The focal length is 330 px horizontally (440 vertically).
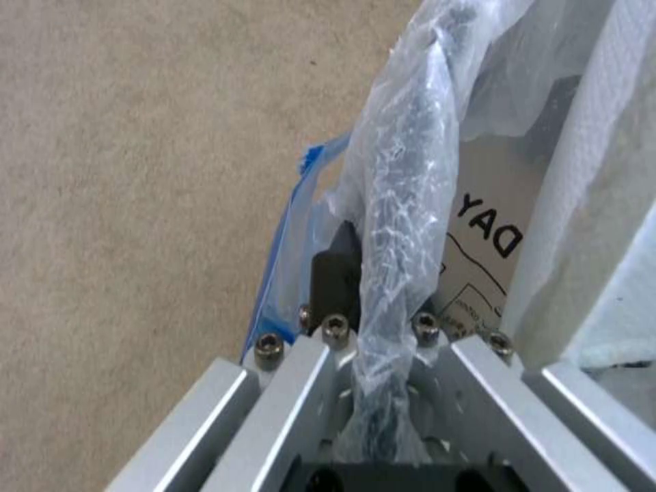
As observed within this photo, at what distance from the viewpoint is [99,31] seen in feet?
1.753

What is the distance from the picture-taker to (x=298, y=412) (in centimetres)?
7.4

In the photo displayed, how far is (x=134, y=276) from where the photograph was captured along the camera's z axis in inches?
15.81

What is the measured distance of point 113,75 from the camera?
0.499 m

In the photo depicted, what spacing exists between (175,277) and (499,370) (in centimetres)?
40.9

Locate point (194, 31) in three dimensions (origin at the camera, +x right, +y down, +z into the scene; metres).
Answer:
(-0.237, -0.286, 0.581)

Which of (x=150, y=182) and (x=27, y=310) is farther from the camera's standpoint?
(x=150, y=182)

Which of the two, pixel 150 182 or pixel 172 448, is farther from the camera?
pixel 150 182

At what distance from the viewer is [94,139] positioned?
1.481 feet

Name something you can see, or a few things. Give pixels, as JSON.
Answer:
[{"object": "slipper", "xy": [587, 205]}]

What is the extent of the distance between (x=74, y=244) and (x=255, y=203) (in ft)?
0.729

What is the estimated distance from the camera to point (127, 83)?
0.499 m

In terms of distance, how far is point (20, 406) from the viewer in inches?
13.32

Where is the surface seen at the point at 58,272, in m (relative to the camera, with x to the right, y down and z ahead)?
(-0.313, 0.020, 0.382)

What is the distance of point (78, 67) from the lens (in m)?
0.493

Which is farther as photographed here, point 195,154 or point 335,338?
point 195,154

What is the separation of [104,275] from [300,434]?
1.346 feet

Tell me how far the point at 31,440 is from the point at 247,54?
502mm
